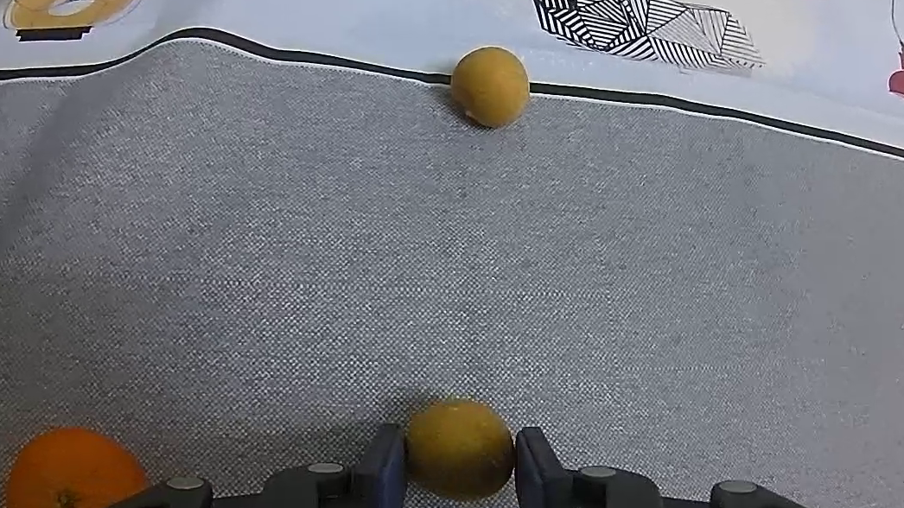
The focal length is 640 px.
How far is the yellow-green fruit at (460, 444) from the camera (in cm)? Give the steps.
Physical size ≈ 2.3 cm
Edge pixels: (460, 400), (460, 498)
Size in pixels = 498 − 400 = 98 px
Distance from the camera = focal length × physical size / size in pixels = 640 × 2.3 / 98 = 15.0 cm
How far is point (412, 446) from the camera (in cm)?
14.5
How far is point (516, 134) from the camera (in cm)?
22.9
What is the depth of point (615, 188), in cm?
23.0
